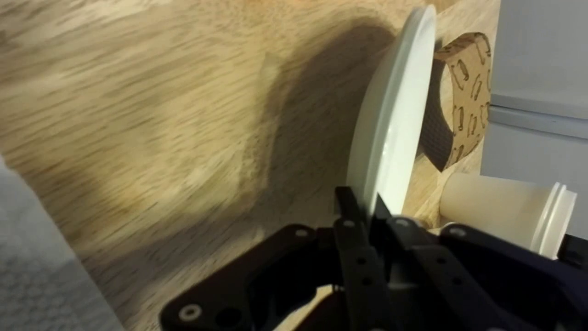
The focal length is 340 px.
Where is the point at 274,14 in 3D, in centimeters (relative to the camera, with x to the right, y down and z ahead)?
(-1.1, -7.3, 16.1)

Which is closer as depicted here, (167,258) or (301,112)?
(167,258)

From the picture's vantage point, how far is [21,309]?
112 millimetres

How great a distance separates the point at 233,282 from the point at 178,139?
7.1cm

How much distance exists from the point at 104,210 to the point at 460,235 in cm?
12.9

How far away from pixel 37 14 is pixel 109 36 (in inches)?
0.77

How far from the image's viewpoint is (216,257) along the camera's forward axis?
17.3 centimetres

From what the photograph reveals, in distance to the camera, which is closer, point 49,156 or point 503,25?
point 49,156

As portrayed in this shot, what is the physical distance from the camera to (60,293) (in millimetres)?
120

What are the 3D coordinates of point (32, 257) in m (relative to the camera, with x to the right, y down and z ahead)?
(-0.087, 0.030, 0.111)

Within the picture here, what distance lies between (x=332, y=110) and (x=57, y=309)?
16.7 centimetres

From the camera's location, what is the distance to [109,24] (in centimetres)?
11.2

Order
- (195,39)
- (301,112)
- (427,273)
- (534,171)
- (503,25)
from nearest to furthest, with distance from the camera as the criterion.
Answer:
1. (427,273)
2. (195,39)
3. (301,112)
4. (503,25)
5. (534,171)

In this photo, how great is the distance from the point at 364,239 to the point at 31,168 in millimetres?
110

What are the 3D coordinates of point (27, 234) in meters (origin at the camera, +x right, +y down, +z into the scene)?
(-0.086, 0.021, 0.108)

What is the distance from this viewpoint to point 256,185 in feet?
0.594

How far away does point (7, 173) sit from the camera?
0.101 m

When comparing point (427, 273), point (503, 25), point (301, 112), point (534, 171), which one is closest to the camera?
point (427, 273)

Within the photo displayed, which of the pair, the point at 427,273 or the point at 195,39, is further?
the point at 195,39

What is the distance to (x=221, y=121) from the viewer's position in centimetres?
15.4

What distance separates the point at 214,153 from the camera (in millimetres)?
156

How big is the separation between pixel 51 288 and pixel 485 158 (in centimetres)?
151.6

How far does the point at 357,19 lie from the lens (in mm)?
207
